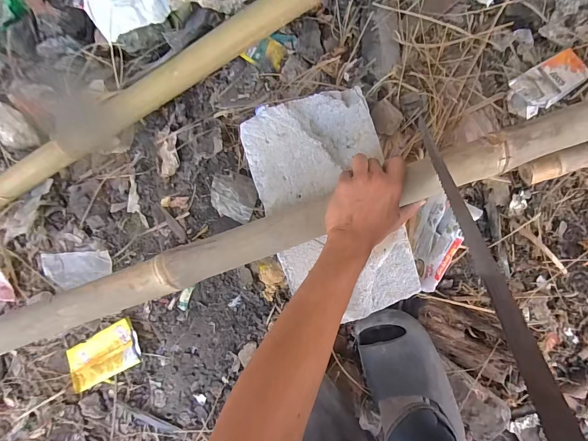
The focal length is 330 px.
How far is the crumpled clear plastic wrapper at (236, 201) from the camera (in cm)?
59.4
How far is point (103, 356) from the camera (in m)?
0.629
